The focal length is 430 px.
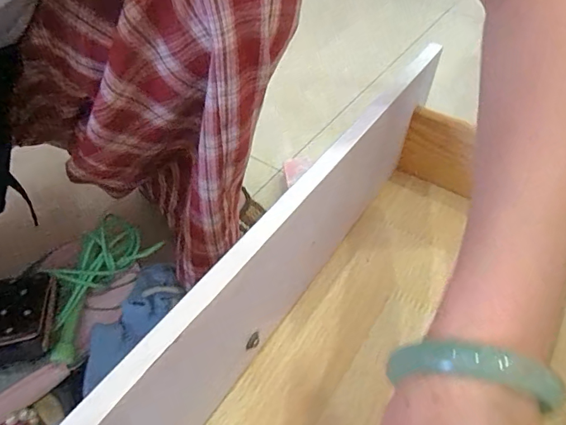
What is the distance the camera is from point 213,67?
0.225 meters

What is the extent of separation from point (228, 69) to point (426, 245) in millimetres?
224

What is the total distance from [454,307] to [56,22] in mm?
253

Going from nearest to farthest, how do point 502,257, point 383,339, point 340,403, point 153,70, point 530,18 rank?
1. point 502,257
2. point 530,18
3. point 153,70
4. point 340,403
5. point 383,339

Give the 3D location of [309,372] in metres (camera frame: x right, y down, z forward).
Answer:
(0.018, 0.106, 0.284)

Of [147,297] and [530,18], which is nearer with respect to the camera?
[530,18]

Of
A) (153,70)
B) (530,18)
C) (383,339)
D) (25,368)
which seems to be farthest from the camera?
(25,368)

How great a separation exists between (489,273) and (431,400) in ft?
0.174

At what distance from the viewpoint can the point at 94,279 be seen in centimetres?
42.4

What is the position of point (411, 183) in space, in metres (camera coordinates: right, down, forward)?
(0.123, -0.028, 0.410)

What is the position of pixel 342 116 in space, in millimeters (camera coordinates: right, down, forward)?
(108, -172, 773)

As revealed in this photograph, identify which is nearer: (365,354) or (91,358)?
(365,354)

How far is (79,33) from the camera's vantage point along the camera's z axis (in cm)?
23.5

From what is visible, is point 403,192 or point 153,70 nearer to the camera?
point 153,70

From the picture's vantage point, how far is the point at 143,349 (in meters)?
0.177

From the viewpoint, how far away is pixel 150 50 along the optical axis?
0.743 feet

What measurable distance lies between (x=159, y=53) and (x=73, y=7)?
51mm

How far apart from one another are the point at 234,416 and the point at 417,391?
14.5cm

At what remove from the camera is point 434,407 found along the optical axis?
0.500 feet

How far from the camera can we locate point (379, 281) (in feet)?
1.104

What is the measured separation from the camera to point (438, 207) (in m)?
0.391

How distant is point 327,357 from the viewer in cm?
29.3
